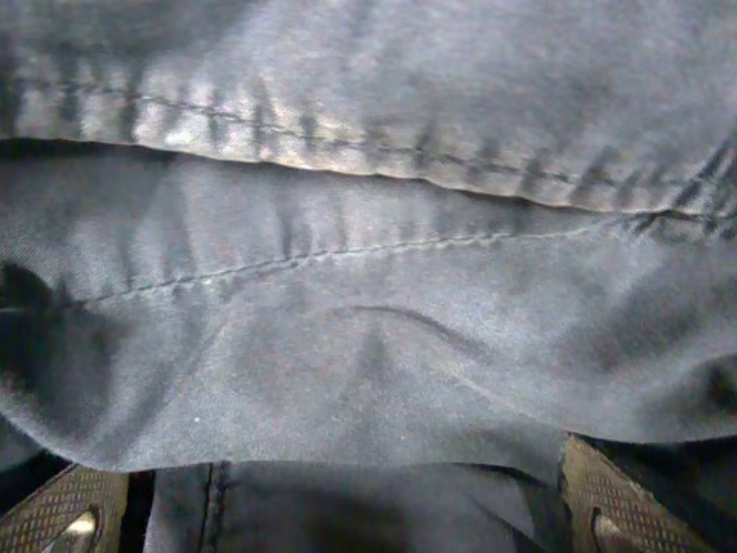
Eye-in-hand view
<question>Could you estimate how far the point at [636, 248] is from the camera?</question>
<answer>Approximately 8.7 centimeters</answer>
<question>Tell me the distance from the viewpoint to the point at [99, 258].</question>
<answer>Approximately 8.1 centimeters</answer>
<question>What depth would a depth sensor at the camera report for the point at [412, 487]?</question>
<answer>Approximately 10.4 centimeters</answer>
<question>Q: distance between the point at [622, 426] and the point at [519, 460]?</question>
<answer>Approximately 2.0 centimeters</answer>
<question>Determine the distance from the point at [412, 487] to the point at [99, 258].</question>
<answer>Approximately 7.5 centimeters</answer>
<question>Find the distance between the point at [622, 426] and the camera.</question>
<answer>Approximately 9.3 centimeters</answer>
<question>From this vantage point, how far off is the point at [384, 367]?</question>
<answer>Approximately 9.1 centimeters</answer>
